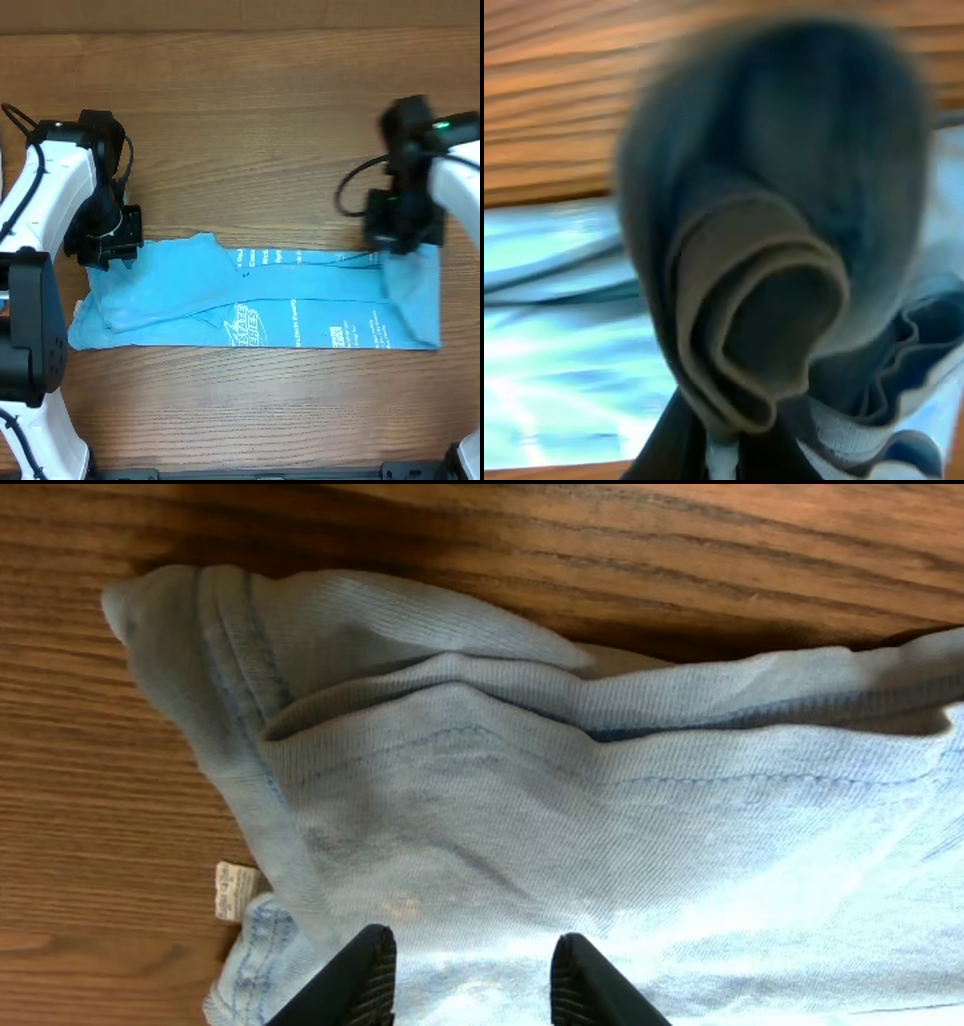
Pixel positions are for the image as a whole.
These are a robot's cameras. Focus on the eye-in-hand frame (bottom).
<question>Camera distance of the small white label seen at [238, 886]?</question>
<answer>About 15.6 centimetres</answer>
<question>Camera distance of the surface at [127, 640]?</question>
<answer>About 10.6 centimetres</answer>
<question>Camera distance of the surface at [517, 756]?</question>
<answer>About 11.6 centimetres</answer>
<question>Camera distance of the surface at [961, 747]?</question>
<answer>About 11.7 centimetres</answer>
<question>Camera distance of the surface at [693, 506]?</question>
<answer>About 9.5 centimetres</answer>
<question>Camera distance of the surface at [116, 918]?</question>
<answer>About 16.6 centimetres</answer>
